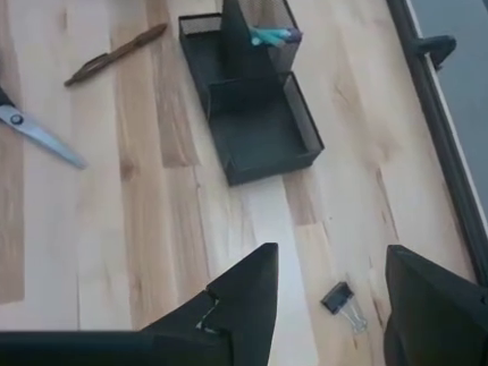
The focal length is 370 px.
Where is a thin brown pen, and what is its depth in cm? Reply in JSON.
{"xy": [116, 53], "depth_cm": 42.1}
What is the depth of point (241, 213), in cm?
40.9
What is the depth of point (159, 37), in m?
0.448
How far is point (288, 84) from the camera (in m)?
0.441
